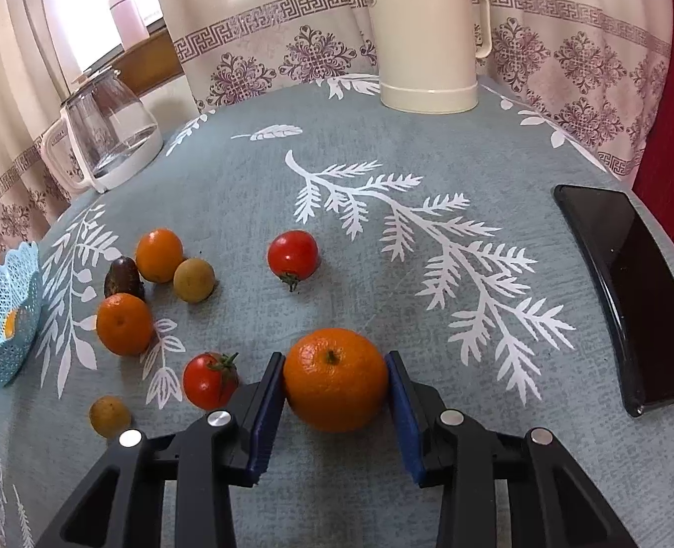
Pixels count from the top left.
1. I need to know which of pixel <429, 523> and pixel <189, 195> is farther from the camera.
It would be pixel <189, 195>.
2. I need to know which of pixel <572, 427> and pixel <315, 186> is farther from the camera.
It would be pixel <315, 186>.
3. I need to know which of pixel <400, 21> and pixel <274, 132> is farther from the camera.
It would be pixel <274, 132>.
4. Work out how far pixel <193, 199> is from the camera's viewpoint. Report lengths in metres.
Looks like 0.268 m.
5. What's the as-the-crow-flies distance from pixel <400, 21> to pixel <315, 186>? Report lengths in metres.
I'd say 0.216 m.
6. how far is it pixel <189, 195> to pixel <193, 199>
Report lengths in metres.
My estimate is 0.013 m.
